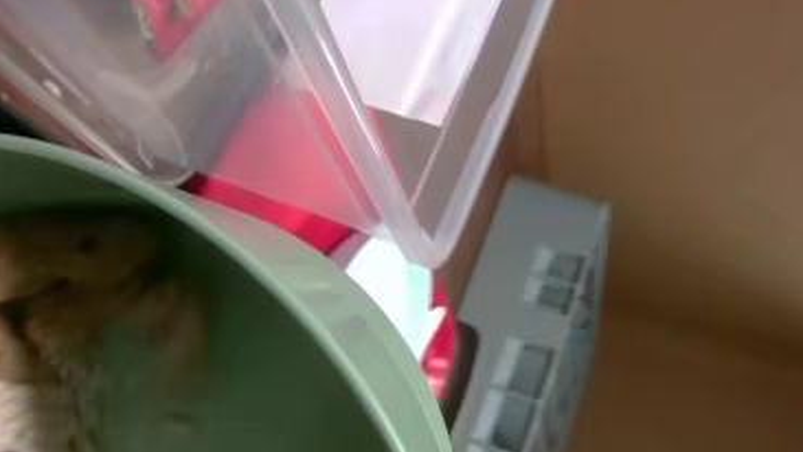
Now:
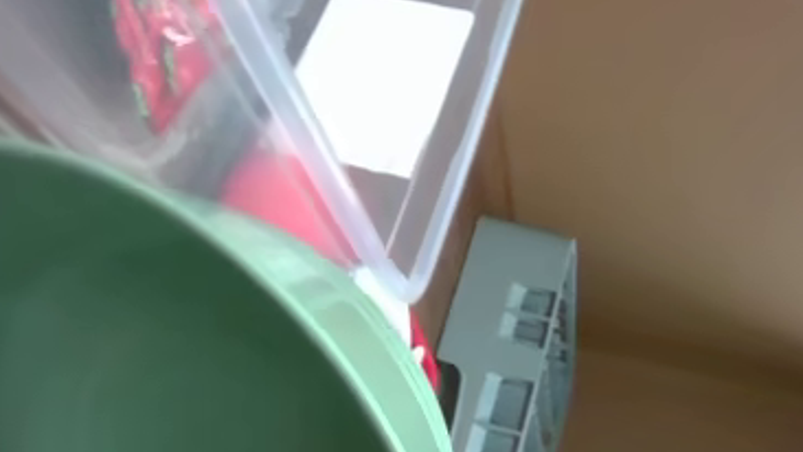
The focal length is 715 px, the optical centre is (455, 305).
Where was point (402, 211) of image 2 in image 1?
[430, 163]
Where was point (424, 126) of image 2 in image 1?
[460, 69]
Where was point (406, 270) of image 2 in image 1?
[431, 230]
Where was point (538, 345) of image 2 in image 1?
[562, 311]
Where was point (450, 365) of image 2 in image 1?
[471, 328]
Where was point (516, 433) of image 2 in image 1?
[534, 401]
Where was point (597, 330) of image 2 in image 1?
[622, 297]
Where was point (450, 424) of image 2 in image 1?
[466, 387]
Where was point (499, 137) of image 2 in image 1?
[535, 90]
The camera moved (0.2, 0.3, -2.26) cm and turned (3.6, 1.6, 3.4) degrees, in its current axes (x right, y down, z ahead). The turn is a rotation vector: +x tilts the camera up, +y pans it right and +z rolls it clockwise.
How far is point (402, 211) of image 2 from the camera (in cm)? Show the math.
Match in image 1: (430, 163)
Lens distortion: small
Corrected for the turn = (430, 163) rotated by (-3.6, -1.6, -3.4) degrees = (403, 211)
Disparity in x = 403 − 402 = 1 px, too small to triangulate
Depth ≈ 24.2 cm
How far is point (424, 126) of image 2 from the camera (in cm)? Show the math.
Match in image 1: (460, 69)
Lens distortion: small
Corrected for the turn = (460, 69) rotated by (-3.6, -1.6, -3.4) degrees = (428, 118)
Disparity in y = 118 − 126 = -8 px, too small to triangulate
Depth ≈ 25.7 cm
